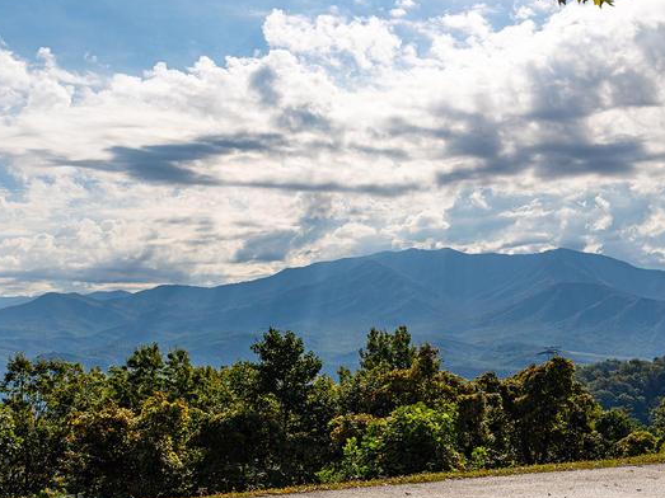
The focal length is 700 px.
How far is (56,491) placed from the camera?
37236 millimetres

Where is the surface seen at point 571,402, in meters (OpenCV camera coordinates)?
(15.38, 9.86, 44.41)

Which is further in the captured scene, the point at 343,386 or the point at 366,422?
the point at 343,386

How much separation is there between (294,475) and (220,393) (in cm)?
1349

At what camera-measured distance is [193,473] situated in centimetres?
3167

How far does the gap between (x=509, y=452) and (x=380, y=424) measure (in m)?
29.6

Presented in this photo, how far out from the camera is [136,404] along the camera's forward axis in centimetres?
4708

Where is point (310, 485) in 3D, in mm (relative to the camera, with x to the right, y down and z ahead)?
(-451, 5061, 15039)

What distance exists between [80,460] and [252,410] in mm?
7804

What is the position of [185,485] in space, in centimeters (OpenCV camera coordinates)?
(-605, 977, 2932)

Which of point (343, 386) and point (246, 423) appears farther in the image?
point (343, 386)

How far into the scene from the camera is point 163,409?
95.0ft

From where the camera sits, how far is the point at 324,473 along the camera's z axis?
58.0 feet

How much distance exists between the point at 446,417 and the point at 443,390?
66.8 feet

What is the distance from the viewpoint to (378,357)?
59701mm

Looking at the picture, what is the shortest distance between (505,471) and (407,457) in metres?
2.34

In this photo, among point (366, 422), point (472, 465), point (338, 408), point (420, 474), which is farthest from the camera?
point (338, 408)

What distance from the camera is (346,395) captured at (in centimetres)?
4175

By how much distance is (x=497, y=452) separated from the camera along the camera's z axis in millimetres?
43498

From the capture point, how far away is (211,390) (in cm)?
5035

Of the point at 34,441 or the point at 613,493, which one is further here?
the point at 34,441

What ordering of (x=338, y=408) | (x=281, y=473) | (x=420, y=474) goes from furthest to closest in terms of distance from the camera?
(x=338, y=408), (x=281, y=473), (x=420, y=474)

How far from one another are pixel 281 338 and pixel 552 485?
25744mm
